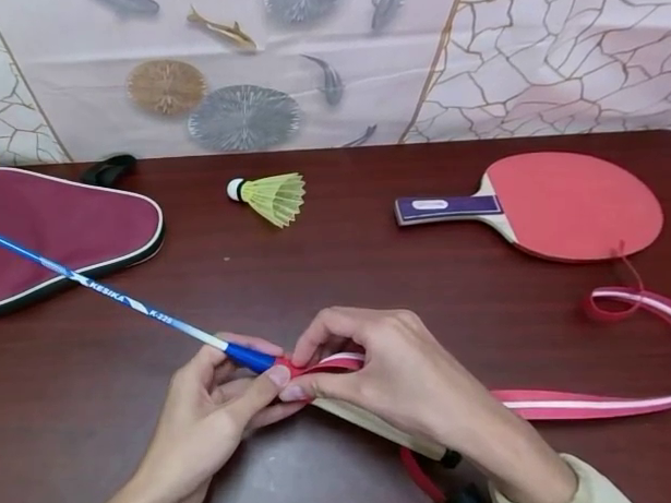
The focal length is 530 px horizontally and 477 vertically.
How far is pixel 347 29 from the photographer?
47.5 cm

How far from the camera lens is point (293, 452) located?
44.8cm

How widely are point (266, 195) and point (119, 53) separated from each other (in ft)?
0.68

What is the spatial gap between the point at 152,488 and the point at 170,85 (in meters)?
0.40

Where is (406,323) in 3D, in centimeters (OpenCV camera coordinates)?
(4.3, 5.1, 35.9)

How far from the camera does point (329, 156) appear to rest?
25.49 inches

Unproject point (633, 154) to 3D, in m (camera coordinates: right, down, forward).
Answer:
(0.314, -0.117, 0.672)

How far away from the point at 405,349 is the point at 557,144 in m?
0.43

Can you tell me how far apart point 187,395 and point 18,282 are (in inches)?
10.87

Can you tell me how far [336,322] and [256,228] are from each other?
237 millimetres

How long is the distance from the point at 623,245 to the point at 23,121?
2.024 ft

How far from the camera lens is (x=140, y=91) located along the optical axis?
50.1 centimetres

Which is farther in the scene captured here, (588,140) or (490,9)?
(588,140)

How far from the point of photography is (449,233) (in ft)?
1.95

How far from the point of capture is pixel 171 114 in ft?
1.77

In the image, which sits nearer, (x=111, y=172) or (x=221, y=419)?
(x=221, y=419)

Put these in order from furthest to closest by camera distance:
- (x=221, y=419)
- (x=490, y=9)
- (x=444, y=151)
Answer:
(x=444, y=151), (x=490, y=9), (x=221, y=419)

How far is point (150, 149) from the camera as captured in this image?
594mm

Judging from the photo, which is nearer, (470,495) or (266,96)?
(470,495)

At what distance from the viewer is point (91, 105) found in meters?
0.52

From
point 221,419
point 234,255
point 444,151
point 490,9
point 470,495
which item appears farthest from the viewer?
point 444,151

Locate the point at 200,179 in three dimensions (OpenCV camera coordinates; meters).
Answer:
(-0.158, -0.095, 0.607)

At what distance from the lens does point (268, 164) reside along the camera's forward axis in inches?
25.15
